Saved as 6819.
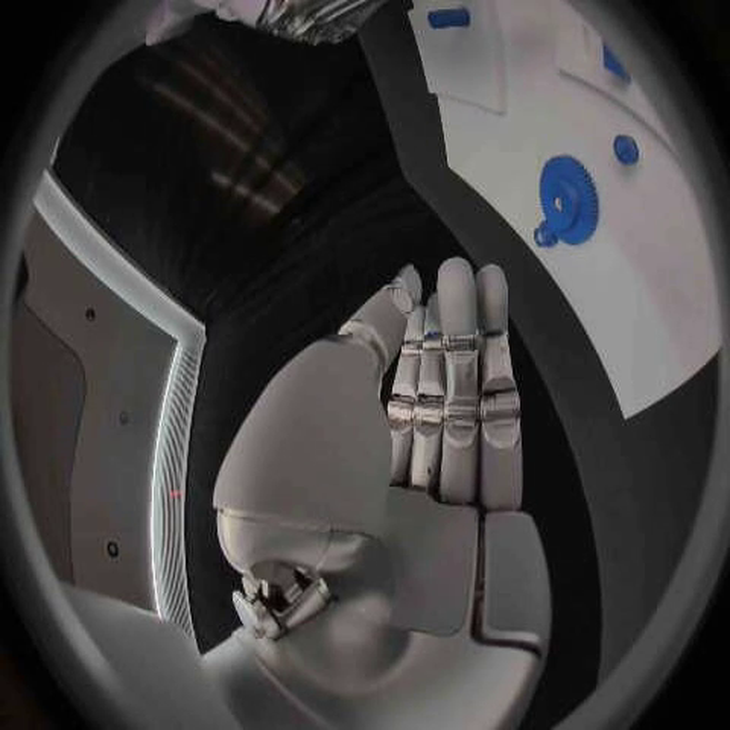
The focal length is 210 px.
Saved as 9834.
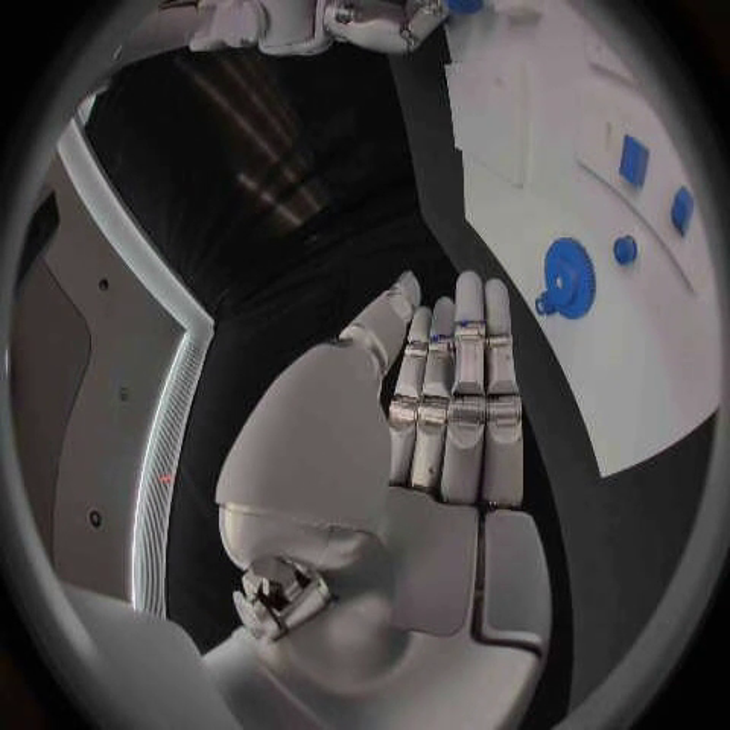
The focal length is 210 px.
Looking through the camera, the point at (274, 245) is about 1098 mm away.
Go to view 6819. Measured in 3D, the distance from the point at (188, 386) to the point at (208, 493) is 670 mm.
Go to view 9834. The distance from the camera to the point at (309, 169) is 819 mm.
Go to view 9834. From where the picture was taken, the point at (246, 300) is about 1352 mm away.
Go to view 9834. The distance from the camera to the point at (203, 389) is 1243 mm.
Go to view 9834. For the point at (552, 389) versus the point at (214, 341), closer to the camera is the point at (552, 389).
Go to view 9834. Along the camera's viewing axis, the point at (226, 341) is 1290 mm out.
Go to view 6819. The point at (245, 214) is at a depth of 902 mm.
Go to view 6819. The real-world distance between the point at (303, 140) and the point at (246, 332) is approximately 899 mm.
